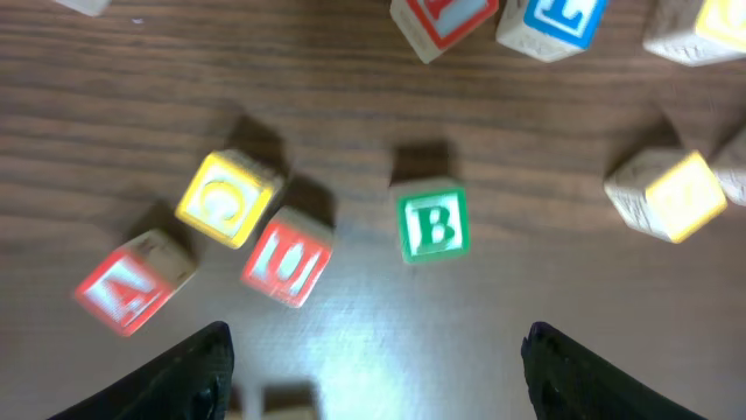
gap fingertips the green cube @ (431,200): 3.1 inches
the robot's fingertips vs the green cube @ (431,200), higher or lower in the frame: lower
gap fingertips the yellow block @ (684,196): 6.3 inches
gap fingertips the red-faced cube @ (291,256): 3.0 inches
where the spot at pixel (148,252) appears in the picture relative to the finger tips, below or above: above
